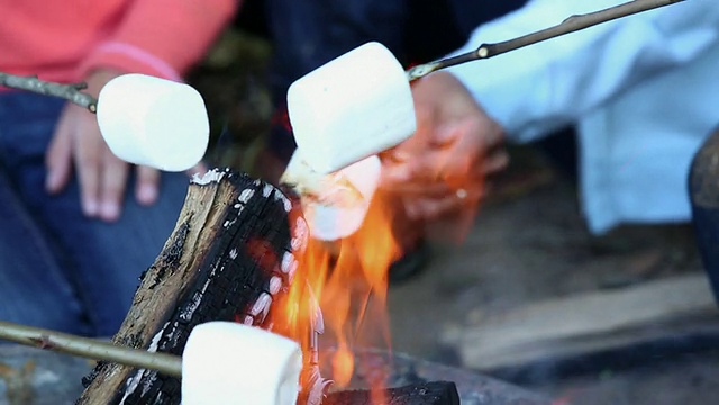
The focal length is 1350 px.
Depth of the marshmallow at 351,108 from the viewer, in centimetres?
about 36.0 cm

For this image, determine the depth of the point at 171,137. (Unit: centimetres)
about 38.3 cm

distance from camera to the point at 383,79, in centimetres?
about 36.3 cm

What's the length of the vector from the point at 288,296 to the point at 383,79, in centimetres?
about 8.3 cm

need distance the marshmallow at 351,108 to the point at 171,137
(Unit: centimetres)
about 5.7 cm

